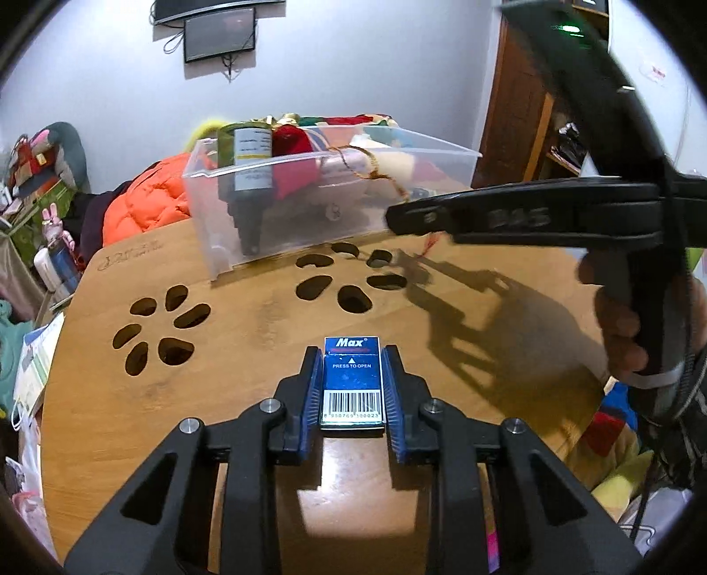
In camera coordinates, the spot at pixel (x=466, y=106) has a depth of 1.81 m.
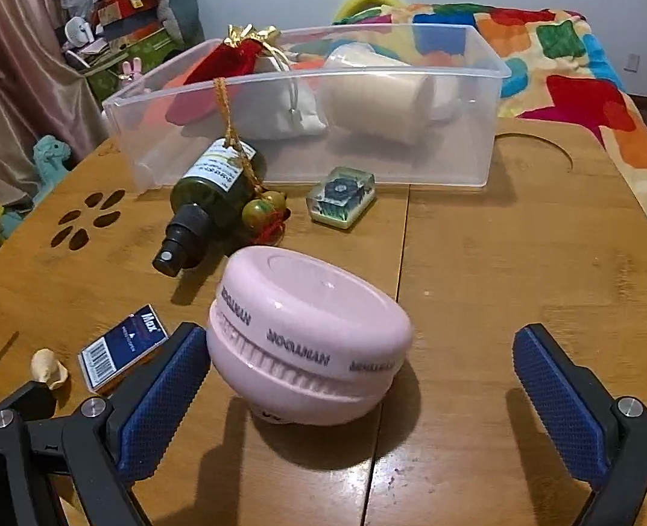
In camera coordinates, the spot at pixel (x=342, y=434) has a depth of 0.12 m.
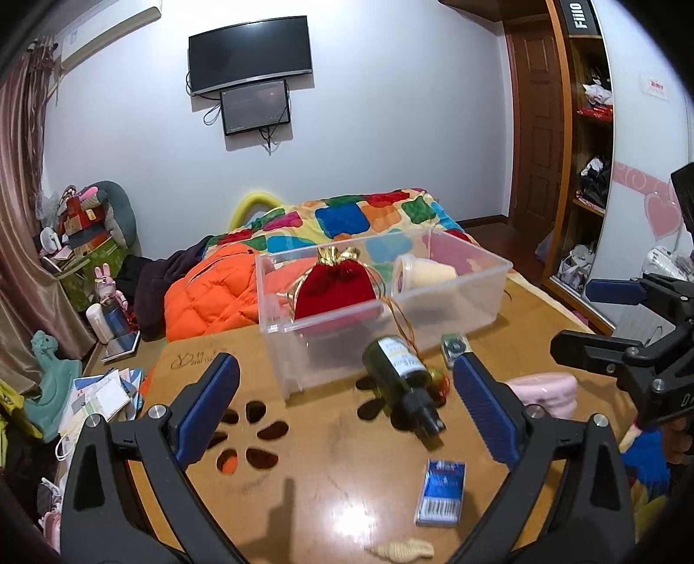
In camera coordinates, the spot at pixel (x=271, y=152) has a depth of 1.46 m.
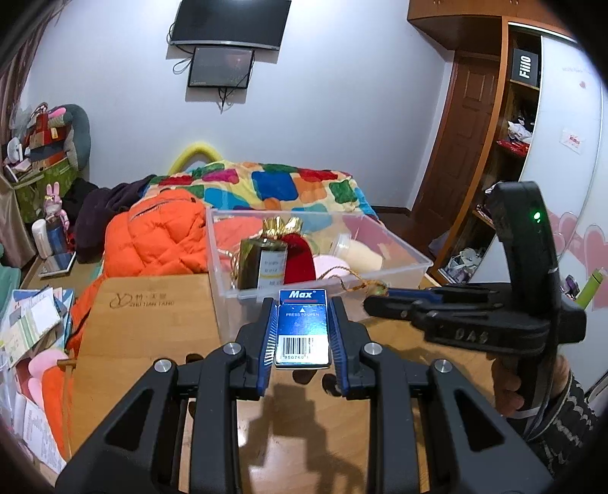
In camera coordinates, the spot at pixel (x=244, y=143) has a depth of 1.51 m.
